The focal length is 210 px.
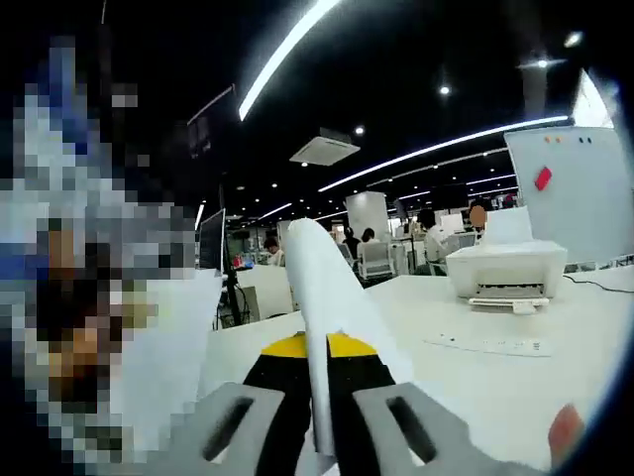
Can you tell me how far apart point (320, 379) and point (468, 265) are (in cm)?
64.2

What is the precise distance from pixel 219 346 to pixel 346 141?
3412 mm

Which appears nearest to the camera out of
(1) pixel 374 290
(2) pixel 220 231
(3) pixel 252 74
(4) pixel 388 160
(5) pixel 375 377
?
(5) pixel 375 377

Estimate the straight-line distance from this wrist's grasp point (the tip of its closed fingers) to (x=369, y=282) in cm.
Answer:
355.1

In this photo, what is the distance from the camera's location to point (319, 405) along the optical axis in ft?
0.22

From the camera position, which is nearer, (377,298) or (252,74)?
(377,298)

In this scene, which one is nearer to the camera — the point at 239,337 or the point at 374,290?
the point at 239,337

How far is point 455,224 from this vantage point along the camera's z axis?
101.75 inches

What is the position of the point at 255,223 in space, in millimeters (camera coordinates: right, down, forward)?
(-1725, -461, 5486)

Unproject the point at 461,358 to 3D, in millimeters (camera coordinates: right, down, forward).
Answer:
(255, 211, 262)

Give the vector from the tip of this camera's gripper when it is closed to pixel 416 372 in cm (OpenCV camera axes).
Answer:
(15.4, 16.7, 14.3)

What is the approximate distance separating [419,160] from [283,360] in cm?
550.5

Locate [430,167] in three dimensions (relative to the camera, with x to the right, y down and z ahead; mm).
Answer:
(2923, -1917, 4633)

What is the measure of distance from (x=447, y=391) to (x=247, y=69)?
2731mm

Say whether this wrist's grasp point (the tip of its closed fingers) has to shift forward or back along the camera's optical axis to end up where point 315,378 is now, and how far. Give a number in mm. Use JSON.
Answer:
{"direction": "back", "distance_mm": 52}

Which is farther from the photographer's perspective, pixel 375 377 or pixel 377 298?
pixel 377 298

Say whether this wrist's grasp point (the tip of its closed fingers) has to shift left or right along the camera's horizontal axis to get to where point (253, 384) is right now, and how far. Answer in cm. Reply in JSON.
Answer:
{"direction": "left", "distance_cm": 3.6}

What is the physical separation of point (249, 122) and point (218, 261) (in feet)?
9.21

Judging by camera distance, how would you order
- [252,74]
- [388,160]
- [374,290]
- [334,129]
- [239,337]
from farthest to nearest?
[388,160]
[334,129]
[252,74]
[374,290]
[239,337]

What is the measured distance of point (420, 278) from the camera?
0.94 m

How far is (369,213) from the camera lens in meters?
5.26

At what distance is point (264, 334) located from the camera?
20.26 inches

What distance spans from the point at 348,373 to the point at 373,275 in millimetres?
3175

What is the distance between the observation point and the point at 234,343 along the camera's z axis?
1.497 feet

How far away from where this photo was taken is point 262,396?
5.4 cm

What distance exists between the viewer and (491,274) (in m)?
0.47

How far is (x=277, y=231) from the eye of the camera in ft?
18.30
